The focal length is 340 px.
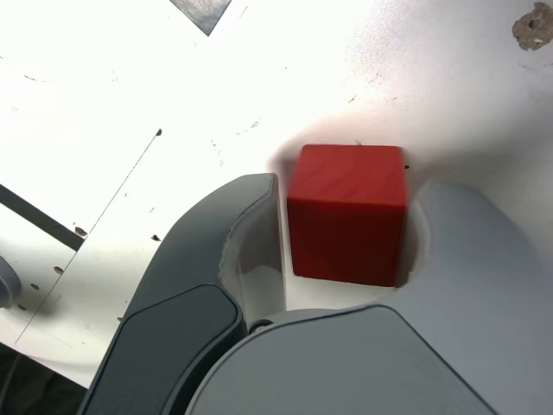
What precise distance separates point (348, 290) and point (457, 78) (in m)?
0.125

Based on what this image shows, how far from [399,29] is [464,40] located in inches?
0.82

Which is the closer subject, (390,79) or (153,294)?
(153,294)

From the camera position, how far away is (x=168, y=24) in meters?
0.128

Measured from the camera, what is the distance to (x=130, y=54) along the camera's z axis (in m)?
0.139

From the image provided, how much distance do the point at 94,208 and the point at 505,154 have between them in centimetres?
21.4

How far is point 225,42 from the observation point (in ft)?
0.418

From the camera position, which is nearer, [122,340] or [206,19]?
[122,340]

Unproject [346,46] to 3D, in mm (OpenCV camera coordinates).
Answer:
(26, -57, 118)

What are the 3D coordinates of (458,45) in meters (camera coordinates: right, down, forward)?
(0.061, -0.054, 0.110)

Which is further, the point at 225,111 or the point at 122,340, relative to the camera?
the point at 225,111

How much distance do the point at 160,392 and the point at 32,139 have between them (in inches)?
7.18

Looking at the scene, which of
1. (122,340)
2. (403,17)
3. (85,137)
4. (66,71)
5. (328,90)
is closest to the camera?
(122,340)

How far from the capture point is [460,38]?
4.28 inches

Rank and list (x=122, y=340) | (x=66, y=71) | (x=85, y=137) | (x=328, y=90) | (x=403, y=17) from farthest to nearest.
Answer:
(x=85, y=137) > (x=66, y=71) > (x=328, y=90) > (x=403, y=17) > (x=122, y=340)

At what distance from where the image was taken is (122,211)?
0.201 meters

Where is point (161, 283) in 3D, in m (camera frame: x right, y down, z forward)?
(-0.026, 0.017, 0.078)

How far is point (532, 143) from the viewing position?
123 mm

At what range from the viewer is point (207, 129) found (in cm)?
15.2

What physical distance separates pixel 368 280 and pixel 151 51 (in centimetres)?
12.4

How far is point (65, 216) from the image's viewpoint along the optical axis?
0.218 m

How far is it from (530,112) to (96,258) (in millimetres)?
259

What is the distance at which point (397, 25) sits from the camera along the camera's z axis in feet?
0.363
